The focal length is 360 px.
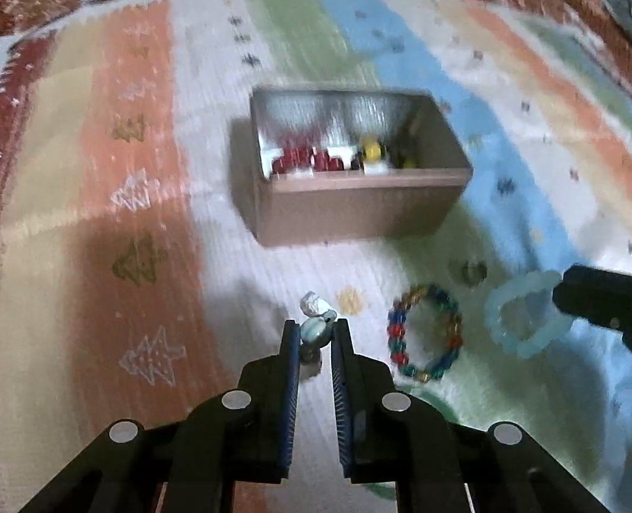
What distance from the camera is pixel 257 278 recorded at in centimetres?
24.0

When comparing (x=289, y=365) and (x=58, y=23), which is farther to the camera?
(x=58, y=23)

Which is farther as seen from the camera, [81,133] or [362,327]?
[81,133]

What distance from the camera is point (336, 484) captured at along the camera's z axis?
7.08 inches

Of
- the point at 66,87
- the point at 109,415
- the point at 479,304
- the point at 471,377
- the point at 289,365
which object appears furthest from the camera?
the point at 66,87

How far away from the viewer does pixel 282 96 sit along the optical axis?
0.25 metres

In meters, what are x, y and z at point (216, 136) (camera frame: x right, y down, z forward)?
(-0.087, -0.105, 0.297)

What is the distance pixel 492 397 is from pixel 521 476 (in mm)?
196

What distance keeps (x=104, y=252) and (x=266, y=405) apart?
20.9 centimetres

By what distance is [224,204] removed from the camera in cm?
26.6

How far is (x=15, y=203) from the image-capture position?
23.9cm

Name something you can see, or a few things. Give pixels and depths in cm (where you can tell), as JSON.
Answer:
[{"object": "brown open box", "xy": [356, 203], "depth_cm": 22.6}, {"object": "multicolored bead bracelet", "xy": [424, 336]}, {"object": "pale silvery bracelet", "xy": [316, 331]}]

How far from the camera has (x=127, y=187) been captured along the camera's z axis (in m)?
0.26

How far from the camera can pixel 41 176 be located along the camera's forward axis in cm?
25.5

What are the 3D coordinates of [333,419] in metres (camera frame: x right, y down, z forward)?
(0.011, 0.097, 0.201)

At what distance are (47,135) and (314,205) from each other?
290 mm

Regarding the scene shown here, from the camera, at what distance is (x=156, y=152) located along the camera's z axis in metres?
0.28

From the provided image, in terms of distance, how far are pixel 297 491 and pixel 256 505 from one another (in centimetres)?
2.5
